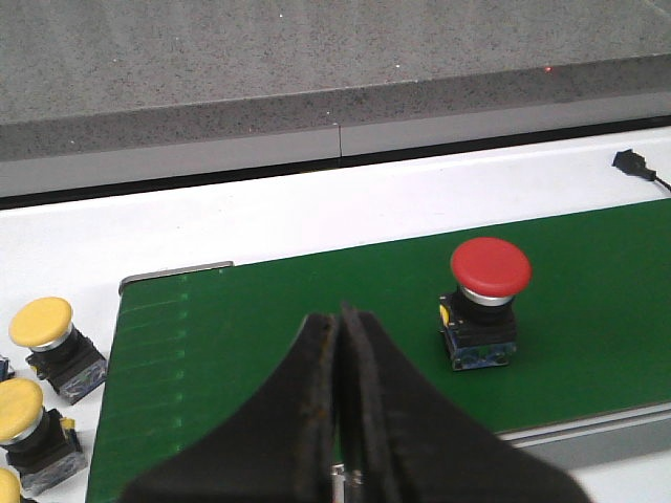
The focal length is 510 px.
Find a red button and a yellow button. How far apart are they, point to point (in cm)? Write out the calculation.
Red button: pixel (490, 266), depth: about 26.5 cm
Yellow button: pixel (43, 320), depth: about 33.2 cm
Gap across the image: about 26.9 cm
Depth gap = 33.2 - 26.5 = 6.7 cm
Total distance = sqrt(gap across the image^2 + depth gap^2) = sqrt(26.9^2 + 6.7^2) = 27.7 cm
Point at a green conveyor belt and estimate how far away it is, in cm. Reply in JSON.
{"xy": [201, 335], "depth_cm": 32.5}
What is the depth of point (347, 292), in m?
0.34
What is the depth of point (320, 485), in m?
0.06
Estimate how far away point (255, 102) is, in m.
0.49
